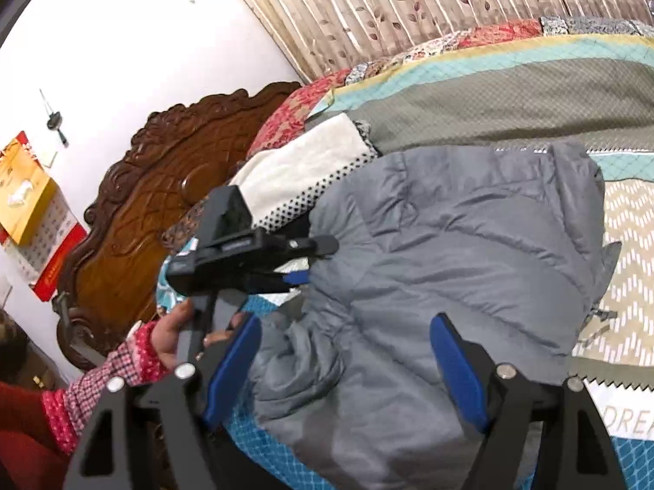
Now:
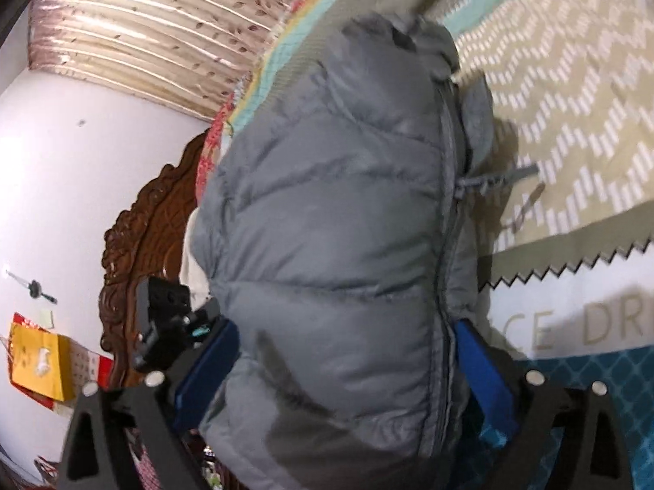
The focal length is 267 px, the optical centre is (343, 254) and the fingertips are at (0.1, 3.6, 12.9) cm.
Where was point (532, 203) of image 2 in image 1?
[600, 336]
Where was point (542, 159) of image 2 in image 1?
[616, 315]
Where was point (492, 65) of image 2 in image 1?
[610, 227]
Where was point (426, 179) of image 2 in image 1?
[586, 297]
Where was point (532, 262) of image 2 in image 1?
[588, 370]
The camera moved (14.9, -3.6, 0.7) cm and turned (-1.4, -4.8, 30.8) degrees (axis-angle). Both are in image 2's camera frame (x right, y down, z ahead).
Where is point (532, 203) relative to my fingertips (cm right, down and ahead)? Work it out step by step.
In image 1: (600, 336)
Lens distortion: too large to triangulate
Depth by eye ≈ 11.7 cm
Right of the camera ≈ 10.4 cm
Down from the camera ≈ -2.8 cm
Offset = (right, down, depth) − fingertips = (10.4, -2.8, 11.7) − (0.1, 3.6, 12.9) = (10.3, -6.4, -1.2) cm
Would the fingertips close on that exact spot? no
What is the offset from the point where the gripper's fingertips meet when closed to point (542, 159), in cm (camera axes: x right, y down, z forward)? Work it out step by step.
In image 1: (616, 315)
Lens distortion: too large to triangulate
Depth by eye ≈ 11.4 cm
Right of the camera ≈ 11.4 cm
Down from the camera ≈ -5.5 cm
Offset = (right, down, depth) − fingertips = (11.4, -5.5, 11.4) − (0.1, 3.6, 12.9) = (11.3, -9.1, -1.5) cm
Would the fingertips close on that exact spot? no
